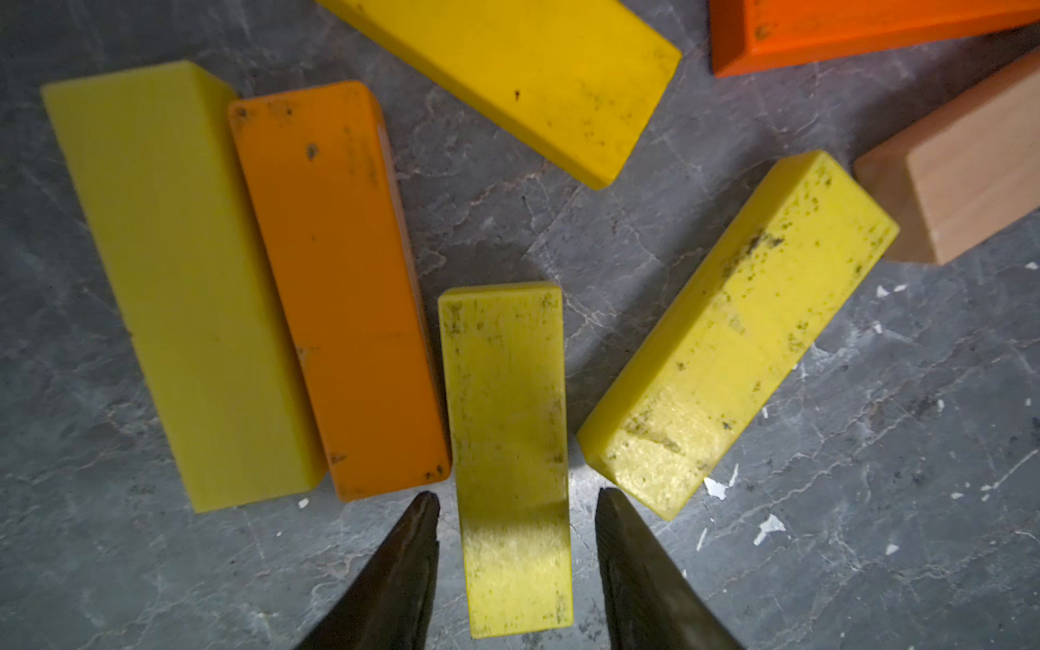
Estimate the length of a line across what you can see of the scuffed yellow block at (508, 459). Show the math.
Physical span ≈ 2.9 cm
Opposite edges: (453, 464), (567, 455)
Span in the image = sqrt((567 - 453)^2 + (464 - 455)^2) = 114 px
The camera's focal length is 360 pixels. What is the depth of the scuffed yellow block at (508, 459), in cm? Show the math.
Distance from the camera = focal length * physical span / span in the image = 360 * 2.9 / 114 = 9.2 cm
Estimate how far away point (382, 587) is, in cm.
6.3
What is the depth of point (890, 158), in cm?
8.7
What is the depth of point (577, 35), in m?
0.07
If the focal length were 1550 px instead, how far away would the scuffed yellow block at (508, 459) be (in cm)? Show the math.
Distance from the camera = focal length * physical span / span in the image = 1550 * 2.9 / 114 = 39.4 cm
